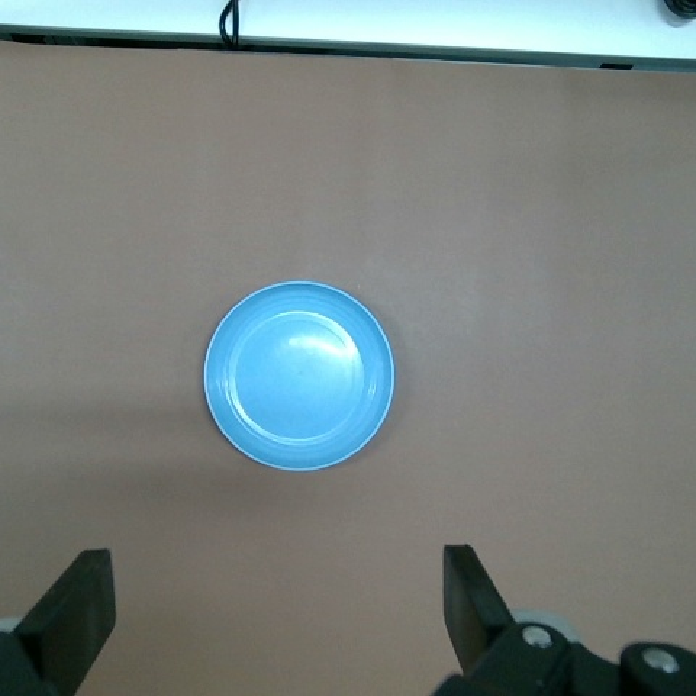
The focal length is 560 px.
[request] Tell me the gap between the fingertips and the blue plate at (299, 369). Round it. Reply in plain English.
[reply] The gap is 0.44 meters.
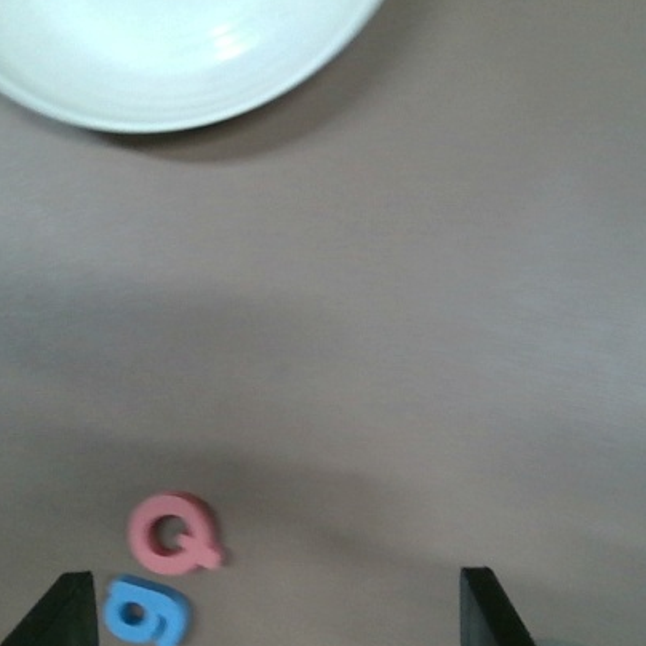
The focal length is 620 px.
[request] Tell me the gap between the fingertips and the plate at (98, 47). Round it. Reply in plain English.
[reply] The gap is 0.22 meters.
